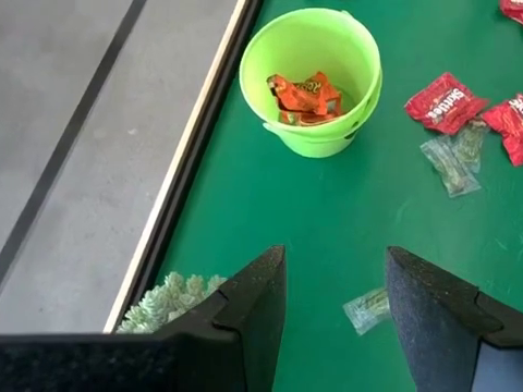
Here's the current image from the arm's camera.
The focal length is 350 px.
Prompt: A gripper heading camera-left to come level with the spiky plant halts here. Which error is this, stopped short or overshot?
Response: stopped short

Prompt: When laying out callouts, which side of the spiky plant, left or right, is nearer the gripper?
Response: right

